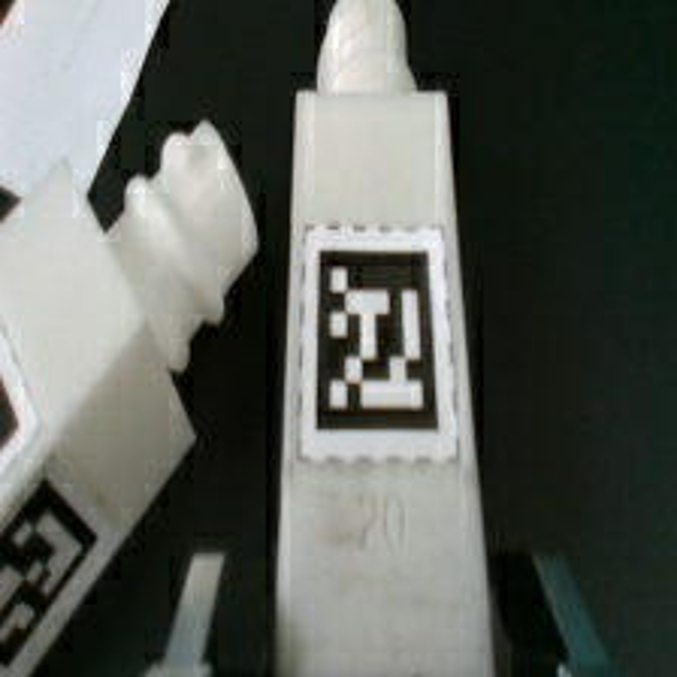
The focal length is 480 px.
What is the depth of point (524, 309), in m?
0.116
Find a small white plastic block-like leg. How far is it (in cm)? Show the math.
Location: (382, 566)
Edges: (288, 338), (463, 338)
Size in pixels = 463 - 288 = 175 px
True size ≈ 2.5 cm
Distance from the camera = focal length × true size / size in pixels = 480 × 2.5 / 175 = 6.9 cm
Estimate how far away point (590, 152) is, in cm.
12.9
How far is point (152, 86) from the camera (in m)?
0.141
